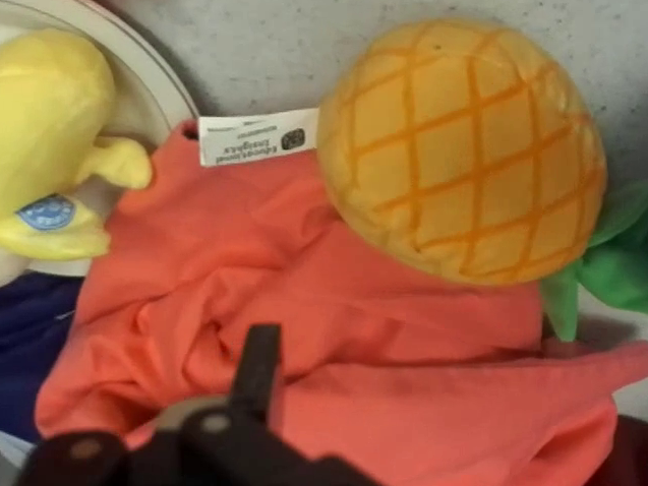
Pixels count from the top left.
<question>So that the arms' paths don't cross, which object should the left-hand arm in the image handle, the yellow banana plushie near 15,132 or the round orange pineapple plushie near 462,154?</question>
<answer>The yellow banana plushie.</answer>
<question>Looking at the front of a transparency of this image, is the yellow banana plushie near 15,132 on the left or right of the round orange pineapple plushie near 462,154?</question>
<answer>Left.</answer>
